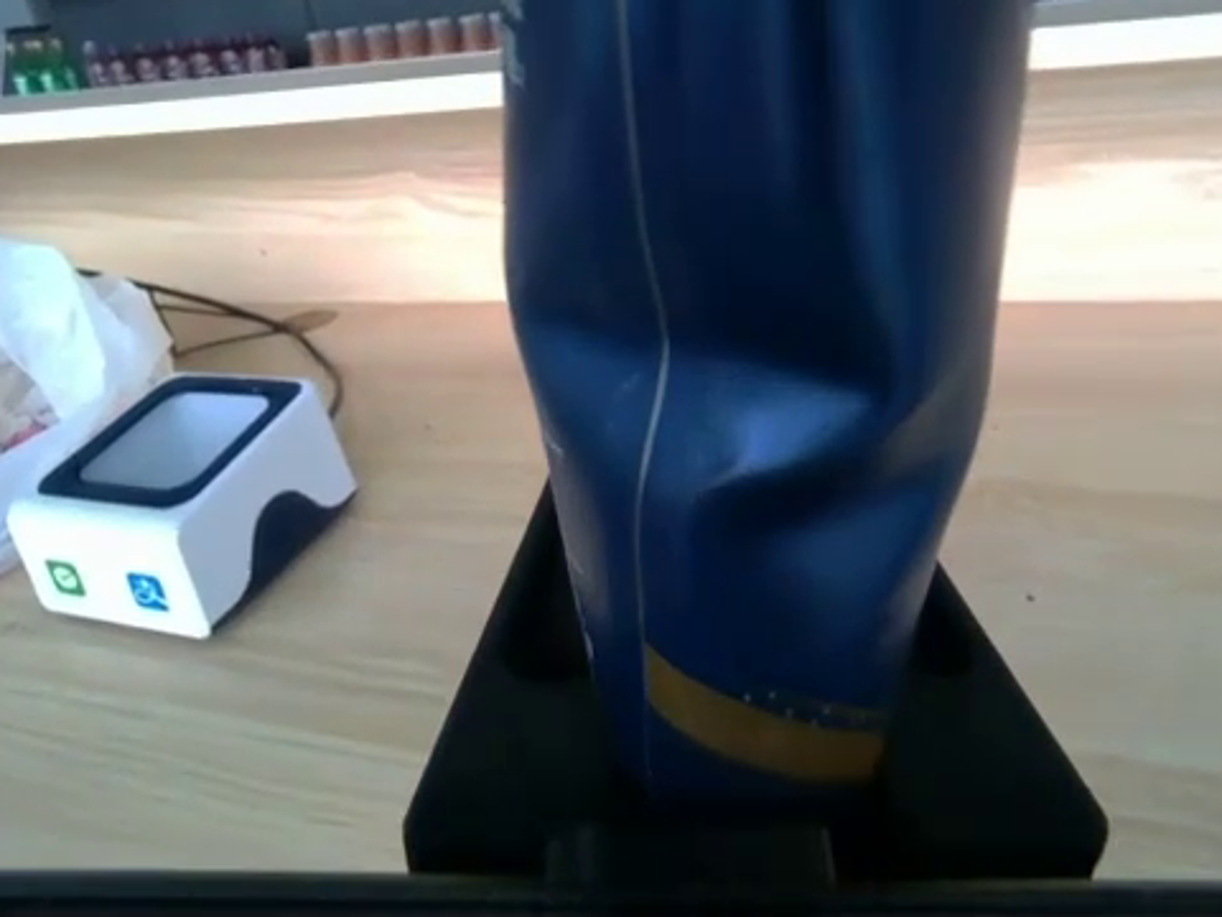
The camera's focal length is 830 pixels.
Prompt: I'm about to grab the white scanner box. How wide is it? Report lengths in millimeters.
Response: 141 millimetres.

